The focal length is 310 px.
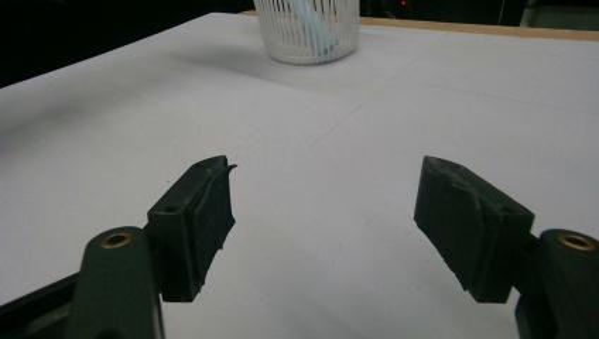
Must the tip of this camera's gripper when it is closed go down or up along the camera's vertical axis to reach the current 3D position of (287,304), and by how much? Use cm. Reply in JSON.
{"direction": "down", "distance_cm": 5.5}

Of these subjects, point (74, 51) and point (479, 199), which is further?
point (74, 51)

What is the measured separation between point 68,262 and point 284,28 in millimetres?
293

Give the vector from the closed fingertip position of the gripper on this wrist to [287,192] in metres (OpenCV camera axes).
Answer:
(-0.016, 0.007, 0.091)

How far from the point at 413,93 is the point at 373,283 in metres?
0.192

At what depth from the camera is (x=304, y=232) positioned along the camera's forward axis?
0.176m

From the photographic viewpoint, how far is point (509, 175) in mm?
184

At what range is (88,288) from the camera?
0.180 ft

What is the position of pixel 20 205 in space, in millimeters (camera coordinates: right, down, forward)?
(-215, 27, 235)

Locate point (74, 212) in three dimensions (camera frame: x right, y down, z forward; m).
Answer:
(-0.162, 0.031, 0.220)

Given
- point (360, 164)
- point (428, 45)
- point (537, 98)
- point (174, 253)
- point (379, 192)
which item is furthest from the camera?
point (428, 45)

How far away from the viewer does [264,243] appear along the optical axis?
17.4cm

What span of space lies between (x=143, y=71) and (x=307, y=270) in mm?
402

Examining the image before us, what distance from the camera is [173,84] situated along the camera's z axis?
381 mm

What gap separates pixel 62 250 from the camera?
0.193m

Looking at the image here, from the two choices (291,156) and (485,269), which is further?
(291,156)

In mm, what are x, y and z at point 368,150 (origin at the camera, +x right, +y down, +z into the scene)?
(51, -15, 224)

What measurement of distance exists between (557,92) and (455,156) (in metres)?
0.120

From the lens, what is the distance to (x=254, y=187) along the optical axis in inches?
8.34

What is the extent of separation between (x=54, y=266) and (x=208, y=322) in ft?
0.375

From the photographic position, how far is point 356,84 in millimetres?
309

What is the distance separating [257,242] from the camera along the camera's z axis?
0.176m

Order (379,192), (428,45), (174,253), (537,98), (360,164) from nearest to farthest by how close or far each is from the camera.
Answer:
(174,253) → (379,192) → (360,164) → (537,98) → (428,45)

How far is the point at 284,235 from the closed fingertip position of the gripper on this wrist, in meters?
0.072

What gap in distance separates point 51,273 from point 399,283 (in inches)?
7.79

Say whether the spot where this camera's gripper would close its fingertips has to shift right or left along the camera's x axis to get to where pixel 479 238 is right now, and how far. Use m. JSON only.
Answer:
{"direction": "right", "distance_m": 0.034}
